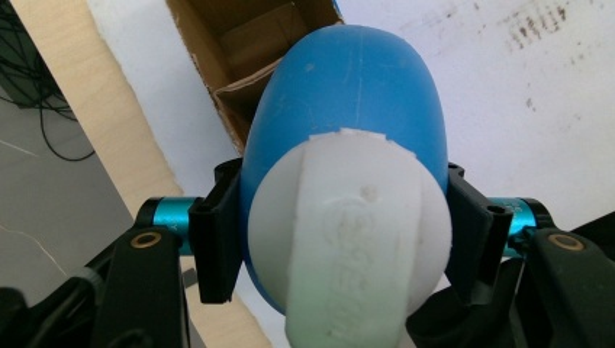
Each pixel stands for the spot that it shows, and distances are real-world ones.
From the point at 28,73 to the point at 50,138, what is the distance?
0.705 feet

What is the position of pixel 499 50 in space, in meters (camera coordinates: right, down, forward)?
(0.221, -0.143, 0.360)

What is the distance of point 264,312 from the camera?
1.326 ft

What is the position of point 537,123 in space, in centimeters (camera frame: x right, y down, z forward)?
(27.0, -5.9, 36.7)

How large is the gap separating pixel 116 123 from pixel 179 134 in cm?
8.8

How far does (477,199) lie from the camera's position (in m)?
0.083

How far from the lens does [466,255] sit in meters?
0.085

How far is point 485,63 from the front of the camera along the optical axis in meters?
0.362

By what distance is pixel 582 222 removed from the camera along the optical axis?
376 mm

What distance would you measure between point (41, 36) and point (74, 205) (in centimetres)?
91.0

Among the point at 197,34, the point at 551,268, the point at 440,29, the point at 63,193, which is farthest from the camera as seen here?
the point at 63,193

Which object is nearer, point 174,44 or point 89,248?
point 174,44

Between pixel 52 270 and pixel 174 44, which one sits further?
pixel 52 270

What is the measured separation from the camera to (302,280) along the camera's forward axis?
0.176 ft

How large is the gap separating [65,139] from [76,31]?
2.906 ft

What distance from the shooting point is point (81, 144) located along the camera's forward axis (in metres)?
1.078

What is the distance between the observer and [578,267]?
62 mm
